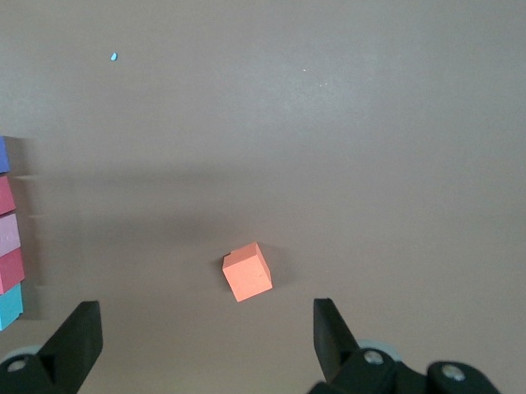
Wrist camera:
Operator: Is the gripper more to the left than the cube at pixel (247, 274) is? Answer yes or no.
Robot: yes
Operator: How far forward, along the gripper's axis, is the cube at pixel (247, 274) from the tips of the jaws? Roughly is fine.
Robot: Roughly 0.38 m ahead of the tips.
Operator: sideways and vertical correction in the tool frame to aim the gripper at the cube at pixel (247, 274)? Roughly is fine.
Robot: Go 0.04 m to the right and 0.14 m down.
